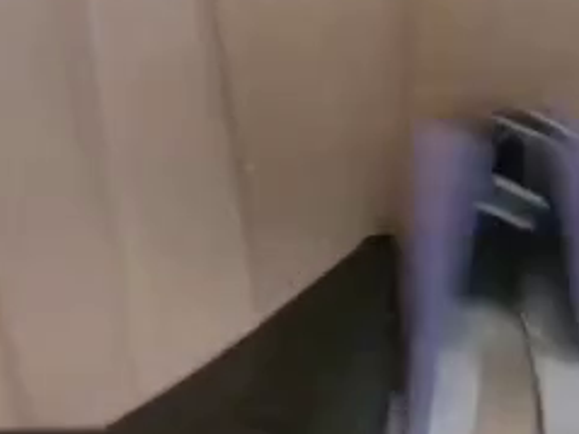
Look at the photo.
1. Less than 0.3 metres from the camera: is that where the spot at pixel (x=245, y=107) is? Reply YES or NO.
YES
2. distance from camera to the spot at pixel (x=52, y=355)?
0.128 metres
